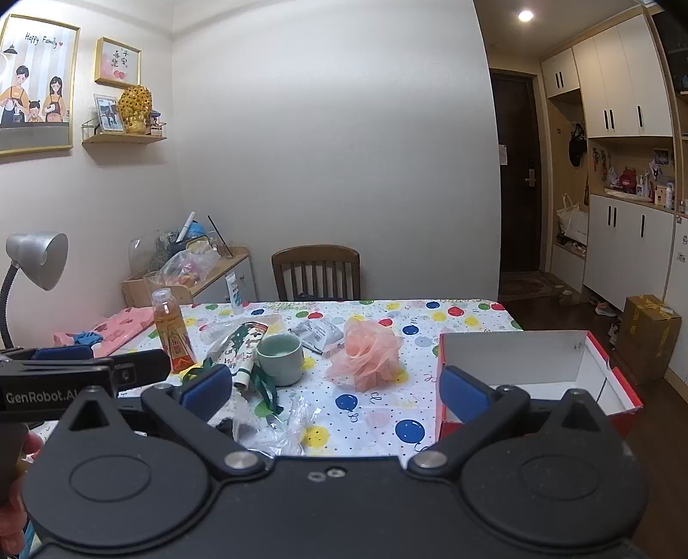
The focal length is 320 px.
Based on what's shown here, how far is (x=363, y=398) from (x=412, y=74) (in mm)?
1404

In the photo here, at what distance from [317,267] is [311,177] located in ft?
1.446

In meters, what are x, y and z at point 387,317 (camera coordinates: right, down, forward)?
(0.126, 0.060, 0.805)

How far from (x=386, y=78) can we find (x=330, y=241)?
84.1 centimetres

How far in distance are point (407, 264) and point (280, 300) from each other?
2.170 feet

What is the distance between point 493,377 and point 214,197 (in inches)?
58.93

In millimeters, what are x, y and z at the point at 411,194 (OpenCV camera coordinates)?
(342, -461, 1411)

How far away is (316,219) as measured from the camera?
4.926ft

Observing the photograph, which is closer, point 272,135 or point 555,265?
point 272,135

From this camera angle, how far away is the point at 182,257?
3.818 feet

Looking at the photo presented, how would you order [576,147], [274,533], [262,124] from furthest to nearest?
[576,147] → [262,124] → [274,533]

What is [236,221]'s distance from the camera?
1.542 metres

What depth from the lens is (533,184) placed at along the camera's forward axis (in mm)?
2636

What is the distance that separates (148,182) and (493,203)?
1624 mm

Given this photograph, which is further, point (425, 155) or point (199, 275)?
point (425, 155)

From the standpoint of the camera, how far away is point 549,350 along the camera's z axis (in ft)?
1.476

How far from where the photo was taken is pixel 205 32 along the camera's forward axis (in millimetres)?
1180

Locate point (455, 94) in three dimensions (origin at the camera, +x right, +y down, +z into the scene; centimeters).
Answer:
(54.6, -92.5, 121.0)

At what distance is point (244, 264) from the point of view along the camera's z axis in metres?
1.515

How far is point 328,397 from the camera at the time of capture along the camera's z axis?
0.536 m

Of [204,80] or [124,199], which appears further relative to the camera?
[204,80]

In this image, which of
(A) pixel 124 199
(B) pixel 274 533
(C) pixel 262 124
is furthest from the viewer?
(C) pixel 262 124

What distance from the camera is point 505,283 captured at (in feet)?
9.004
